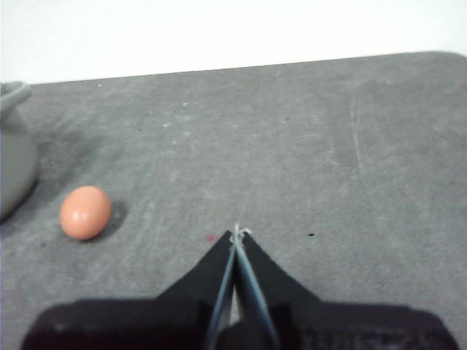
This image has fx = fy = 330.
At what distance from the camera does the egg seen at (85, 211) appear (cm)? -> 29.0 centimetres
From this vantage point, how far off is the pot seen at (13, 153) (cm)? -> 32.6 centimetres
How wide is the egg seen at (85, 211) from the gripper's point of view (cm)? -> 4.3 centimetres
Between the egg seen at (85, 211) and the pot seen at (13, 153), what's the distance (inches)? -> 4.3 inches
